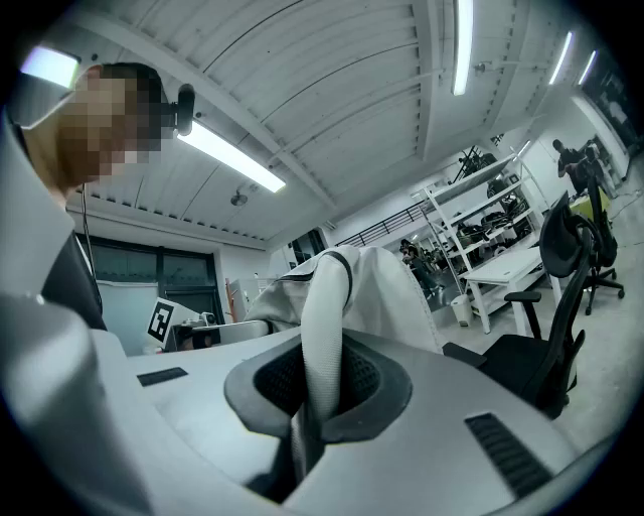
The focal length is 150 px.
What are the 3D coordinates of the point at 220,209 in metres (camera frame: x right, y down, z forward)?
(-1.586, -0.660, 2.061)

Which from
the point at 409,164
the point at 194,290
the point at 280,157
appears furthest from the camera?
the point at 409,164

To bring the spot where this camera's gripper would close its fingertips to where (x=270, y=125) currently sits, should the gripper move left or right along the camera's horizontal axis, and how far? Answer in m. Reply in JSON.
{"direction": "left", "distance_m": 0.541}

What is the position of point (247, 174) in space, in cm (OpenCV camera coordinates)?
(-77.7, -78.9, 136.9)

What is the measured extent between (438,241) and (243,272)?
11.602 ft

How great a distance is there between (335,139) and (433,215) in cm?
753.1

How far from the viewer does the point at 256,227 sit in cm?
290.1

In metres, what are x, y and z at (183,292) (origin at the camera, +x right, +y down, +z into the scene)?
(-2.282, 0.682, 1.924)

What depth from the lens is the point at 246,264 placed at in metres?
2.905

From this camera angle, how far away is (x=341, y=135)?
5.466ft

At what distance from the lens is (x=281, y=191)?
2277mm

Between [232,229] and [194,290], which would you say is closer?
[194,290]

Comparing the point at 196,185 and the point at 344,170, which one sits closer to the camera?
the point at 196,185

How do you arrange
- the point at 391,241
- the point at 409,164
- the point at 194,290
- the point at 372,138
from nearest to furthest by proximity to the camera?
the point at 372,138, the point at 194,290, the point at 409,164, the point at 391,241

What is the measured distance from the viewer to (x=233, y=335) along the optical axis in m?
0.167

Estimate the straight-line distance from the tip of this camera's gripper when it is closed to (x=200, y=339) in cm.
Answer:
17.7

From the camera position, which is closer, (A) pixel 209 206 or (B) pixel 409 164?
(A) pixel 209 206

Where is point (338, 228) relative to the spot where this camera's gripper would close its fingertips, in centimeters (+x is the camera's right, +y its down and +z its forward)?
(87.4, -128.9, 787.2)

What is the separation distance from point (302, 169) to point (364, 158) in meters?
1.124

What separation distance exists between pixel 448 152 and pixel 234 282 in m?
4.507

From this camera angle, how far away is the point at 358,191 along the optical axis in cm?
278.1

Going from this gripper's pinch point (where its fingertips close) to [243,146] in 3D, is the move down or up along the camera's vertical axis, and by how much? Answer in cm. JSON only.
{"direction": "up", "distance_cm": 120.2}

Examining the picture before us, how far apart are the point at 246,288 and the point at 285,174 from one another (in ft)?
5.859

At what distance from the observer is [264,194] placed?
217.5cm

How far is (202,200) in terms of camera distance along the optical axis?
174.4 cm

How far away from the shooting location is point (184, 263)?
7.109 ft

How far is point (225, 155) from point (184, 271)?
223.4cm
